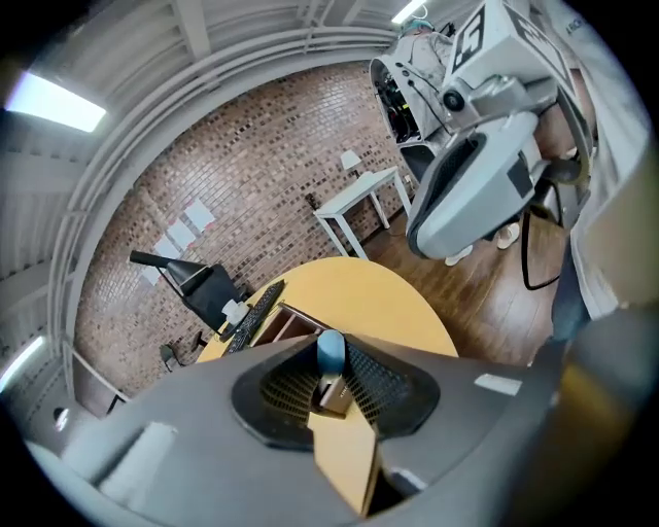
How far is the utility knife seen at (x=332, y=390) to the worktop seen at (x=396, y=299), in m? It comes to 0.20 metres.
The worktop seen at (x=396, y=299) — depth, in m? The depth is 0.28 metres.
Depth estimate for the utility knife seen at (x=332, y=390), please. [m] About 0.16 metres.
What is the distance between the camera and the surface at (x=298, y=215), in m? The depth is 1.69 metres.
